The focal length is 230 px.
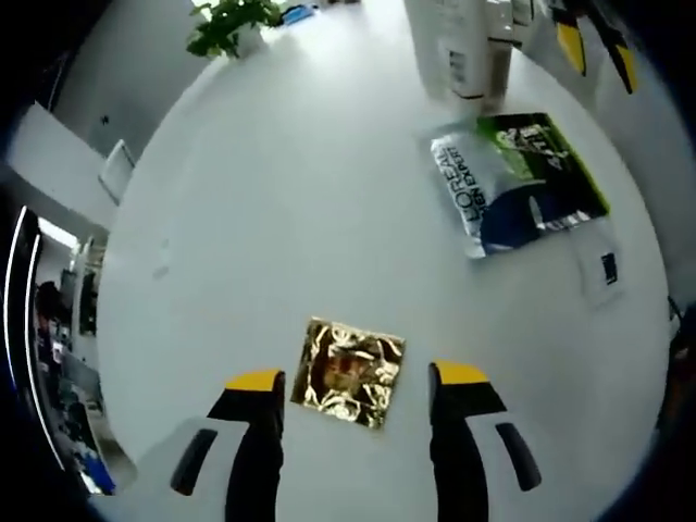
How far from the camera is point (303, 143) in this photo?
8.19 inches

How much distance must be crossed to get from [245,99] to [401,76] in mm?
285

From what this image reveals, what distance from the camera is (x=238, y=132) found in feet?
0.874

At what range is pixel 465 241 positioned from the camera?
0.134 meters

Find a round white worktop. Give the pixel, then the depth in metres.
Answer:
(272,196), 0.197 metres

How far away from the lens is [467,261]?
13.2 centimetres

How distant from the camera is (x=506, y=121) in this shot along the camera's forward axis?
0.480 feet

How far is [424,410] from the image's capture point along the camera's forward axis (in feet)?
0.370

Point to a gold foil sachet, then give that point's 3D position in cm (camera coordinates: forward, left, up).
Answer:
(348, 372), at (13.3, 0.3, -7.0)

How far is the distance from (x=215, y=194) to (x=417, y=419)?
0.292 meters

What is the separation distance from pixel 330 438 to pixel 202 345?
143 millimetres

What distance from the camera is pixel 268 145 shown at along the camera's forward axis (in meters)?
0.227

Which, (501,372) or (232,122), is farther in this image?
(232,122)

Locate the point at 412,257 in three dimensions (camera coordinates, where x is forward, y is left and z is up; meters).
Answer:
(0.143, -0.038, 0.002)

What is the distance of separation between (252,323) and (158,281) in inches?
7.84

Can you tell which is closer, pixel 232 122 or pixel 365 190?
pixel 365 190

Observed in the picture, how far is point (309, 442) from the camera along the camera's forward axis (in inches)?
4.87

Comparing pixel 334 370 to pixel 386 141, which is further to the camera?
pixel 386 141

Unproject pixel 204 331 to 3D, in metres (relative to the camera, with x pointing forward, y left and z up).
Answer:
(0.177, 0.139, -0.066)
